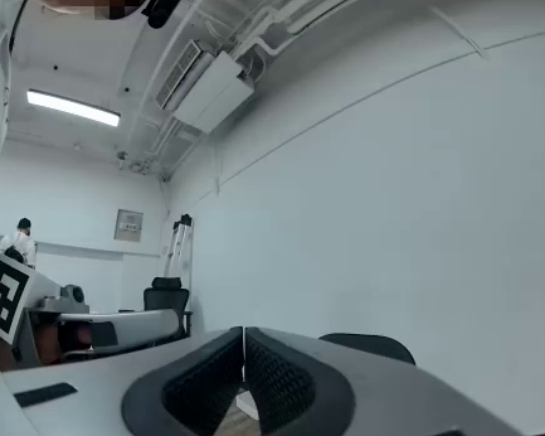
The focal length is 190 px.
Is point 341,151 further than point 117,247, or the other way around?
point 117,247

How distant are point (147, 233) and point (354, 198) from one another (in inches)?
125.21

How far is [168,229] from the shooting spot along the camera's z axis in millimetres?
2933

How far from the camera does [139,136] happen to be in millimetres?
2386

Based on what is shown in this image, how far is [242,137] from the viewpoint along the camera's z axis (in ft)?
6.712

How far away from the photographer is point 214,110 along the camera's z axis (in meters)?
1.899

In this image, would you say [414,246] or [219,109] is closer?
[414,246]

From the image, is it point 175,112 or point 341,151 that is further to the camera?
point 175,112

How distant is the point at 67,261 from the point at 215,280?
8.108ft

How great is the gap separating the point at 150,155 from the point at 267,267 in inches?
109.59

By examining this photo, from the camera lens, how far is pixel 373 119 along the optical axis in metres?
1.120

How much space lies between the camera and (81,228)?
206.6 cm

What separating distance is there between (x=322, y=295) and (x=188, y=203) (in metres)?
2.287

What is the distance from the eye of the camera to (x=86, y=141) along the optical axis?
82.63 inches

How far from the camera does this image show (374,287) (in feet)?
3.075

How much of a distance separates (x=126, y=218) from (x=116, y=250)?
57.4cm

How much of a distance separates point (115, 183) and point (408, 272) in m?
3.966

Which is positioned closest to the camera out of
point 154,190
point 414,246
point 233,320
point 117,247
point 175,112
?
point 414,246

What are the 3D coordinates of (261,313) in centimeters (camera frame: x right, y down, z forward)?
(-7.4, 73.7, 137.1)

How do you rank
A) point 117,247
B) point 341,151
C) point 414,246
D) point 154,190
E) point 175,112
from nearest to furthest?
point 414,246 < point 341,151 < point 175,112 < point 117,247 < point 154,190

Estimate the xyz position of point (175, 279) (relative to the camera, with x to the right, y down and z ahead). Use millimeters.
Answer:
(-1083, 688, 1895)

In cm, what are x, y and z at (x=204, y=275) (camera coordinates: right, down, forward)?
(-76.2, 65.1, 199.7)

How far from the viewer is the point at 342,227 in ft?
3.722
